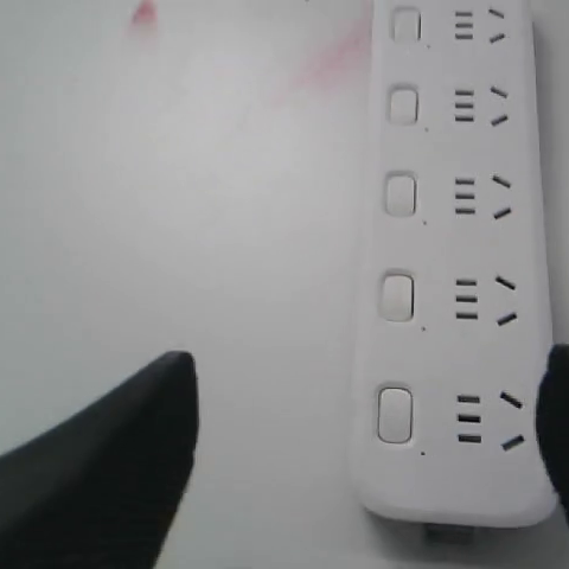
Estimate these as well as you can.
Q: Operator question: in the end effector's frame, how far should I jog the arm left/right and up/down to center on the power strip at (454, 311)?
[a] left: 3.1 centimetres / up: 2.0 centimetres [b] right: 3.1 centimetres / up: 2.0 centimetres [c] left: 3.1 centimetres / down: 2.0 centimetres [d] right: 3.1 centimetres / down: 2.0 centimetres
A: d
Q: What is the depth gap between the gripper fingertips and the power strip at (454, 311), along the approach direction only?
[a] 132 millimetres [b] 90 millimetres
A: b
